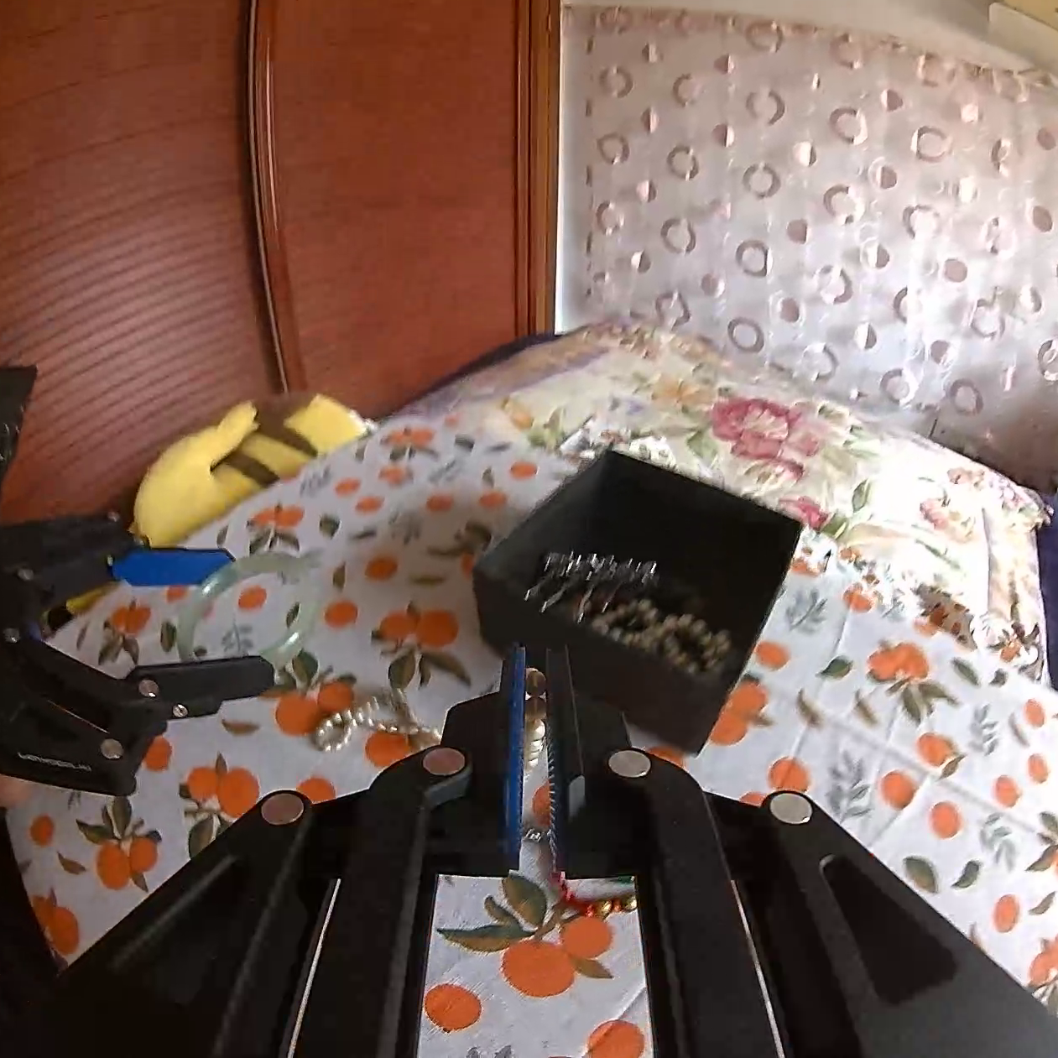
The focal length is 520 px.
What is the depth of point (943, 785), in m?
0.178
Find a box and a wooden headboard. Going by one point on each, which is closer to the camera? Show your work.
Box: at (712, 540), depth: about 28.9 cm
Wooden headboard: at (190, 192), depth: about 54.6 cm
Comparison: 28.9 < 54.6
Answer: box
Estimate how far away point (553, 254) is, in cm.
210.3
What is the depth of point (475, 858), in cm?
6.5
